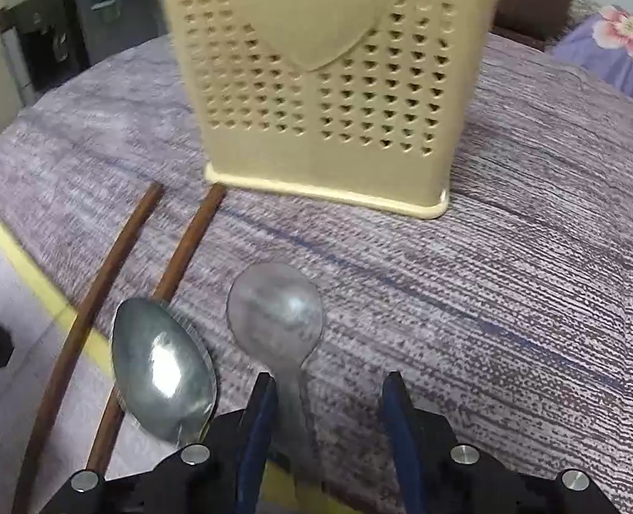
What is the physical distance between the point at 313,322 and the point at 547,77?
0.39 meters

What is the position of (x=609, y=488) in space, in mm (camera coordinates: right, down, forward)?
(108, 83, 88)

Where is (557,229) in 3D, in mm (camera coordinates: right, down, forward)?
(127, -17, 171)

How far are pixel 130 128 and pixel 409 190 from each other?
8.46 inches

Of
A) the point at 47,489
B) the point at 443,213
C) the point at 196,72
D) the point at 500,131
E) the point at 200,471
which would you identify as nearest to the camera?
the point at 200,471

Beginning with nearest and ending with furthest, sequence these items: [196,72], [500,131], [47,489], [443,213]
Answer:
1. [47,489]
2. [196,72]
3. [443,213]
4. [500,131]

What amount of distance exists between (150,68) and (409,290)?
1.218ft

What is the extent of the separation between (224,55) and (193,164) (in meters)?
0.09

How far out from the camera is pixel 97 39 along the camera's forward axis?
69.9cm

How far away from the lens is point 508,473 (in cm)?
6.4

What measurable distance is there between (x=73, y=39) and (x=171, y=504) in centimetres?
99.2

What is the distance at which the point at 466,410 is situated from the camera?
11.6cm

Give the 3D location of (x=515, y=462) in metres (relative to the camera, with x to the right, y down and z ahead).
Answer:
(0.068, 0.069, 0.102)

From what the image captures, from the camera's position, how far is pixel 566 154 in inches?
8.81

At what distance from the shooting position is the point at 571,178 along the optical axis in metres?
0.20

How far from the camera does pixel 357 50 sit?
0.13 m

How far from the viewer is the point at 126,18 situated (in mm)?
747

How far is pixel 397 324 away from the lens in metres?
0.14

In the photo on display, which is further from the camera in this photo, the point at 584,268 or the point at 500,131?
the point at 500,131

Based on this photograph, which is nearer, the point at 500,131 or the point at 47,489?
the point at 47,489

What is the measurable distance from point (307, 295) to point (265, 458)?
0.240ft

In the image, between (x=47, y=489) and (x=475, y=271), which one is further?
(x=475, y=271)

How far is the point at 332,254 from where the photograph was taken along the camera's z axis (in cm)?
16.5
